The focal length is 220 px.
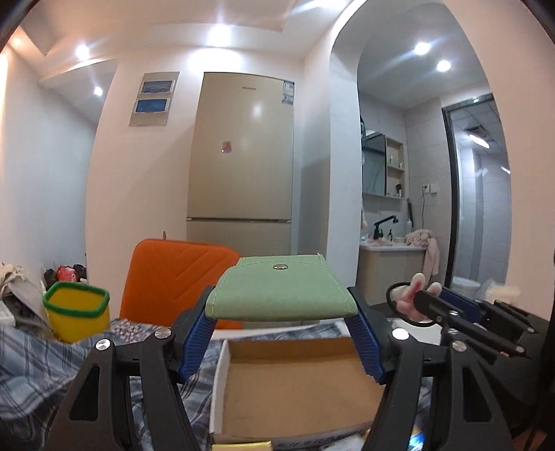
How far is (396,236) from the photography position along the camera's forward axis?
188.4 cm

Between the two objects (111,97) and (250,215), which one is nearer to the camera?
(250,215)

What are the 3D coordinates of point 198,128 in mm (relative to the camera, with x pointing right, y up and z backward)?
(-385, 475, -967)

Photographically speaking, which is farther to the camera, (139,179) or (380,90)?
(380,90)

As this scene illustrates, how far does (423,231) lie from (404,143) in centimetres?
102.9

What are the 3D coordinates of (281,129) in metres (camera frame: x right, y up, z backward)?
(0.018, 0.503, -1.085)

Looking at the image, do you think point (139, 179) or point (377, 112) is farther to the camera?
point (377, 112)

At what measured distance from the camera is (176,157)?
1393 millimetres

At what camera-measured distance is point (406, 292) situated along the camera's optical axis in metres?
0.165

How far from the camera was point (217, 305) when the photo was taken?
0.095 m

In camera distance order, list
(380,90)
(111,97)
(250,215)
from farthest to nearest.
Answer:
(380,90) > (111,97) > (250,215)

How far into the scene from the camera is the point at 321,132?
4.444ft

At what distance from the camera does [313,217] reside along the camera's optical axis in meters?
1.455

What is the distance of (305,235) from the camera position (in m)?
1.552

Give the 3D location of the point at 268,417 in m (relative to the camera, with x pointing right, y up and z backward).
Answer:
(-0.011, -0.230, -0.192)

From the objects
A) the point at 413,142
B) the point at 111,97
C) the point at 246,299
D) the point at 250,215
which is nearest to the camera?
the point at 246,299

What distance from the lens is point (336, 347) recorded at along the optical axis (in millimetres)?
326

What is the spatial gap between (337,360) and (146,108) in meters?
1.855

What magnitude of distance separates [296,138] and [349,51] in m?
0.840

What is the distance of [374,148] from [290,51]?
3.850ft

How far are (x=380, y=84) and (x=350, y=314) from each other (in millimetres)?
2310

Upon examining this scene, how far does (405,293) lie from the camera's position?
16.5 centimetres

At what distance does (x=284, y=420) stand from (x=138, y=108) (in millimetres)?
1907
